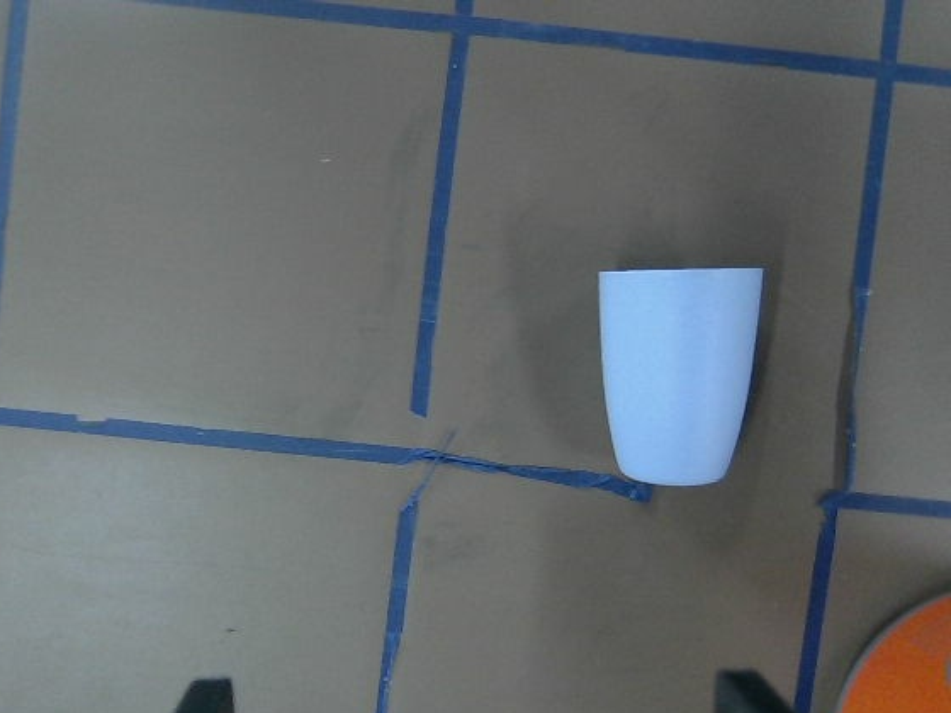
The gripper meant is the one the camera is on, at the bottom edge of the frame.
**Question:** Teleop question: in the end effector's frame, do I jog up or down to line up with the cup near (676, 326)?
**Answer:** Up.

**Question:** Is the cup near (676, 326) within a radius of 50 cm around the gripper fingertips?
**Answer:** Yes.

